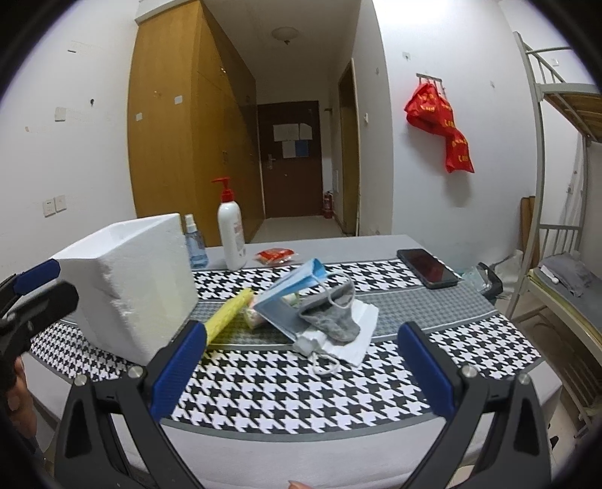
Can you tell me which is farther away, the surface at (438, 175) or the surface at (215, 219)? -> The surface at (215, 219), by depth.
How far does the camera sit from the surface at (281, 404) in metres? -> It's roughly 0.20 metres from the lens.
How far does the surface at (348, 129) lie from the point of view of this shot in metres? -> The surface at (348, 129) sits about 2.47 metres away.
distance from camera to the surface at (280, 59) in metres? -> Maybe 2.41 metres.
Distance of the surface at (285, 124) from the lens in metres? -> Roughly 3.42 metres from the viewpoint.
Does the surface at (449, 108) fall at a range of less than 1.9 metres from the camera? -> Yep
